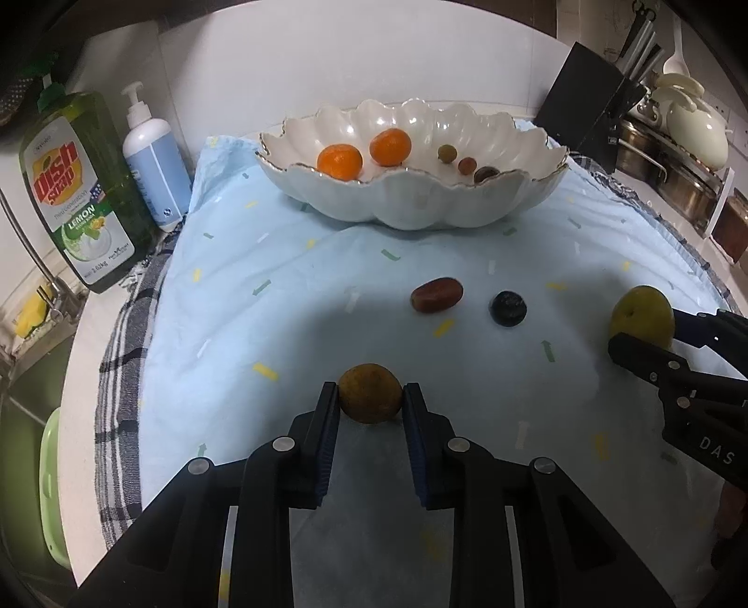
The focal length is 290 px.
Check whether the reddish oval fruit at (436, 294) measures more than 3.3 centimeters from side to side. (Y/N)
N
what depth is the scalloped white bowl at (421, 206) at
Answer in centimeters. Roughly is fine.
Maybe 16 centimeters.
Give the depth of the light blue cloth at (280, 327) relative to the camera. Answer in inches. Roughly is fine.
I'd estimate 6 inches.
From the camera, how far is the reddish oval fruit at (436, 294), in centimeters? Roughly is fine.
16 centimeters, roughly.
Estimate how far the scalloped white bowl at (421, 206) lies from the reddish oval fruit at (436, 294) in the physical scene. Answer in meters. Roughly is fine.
I get 0.05 meters.
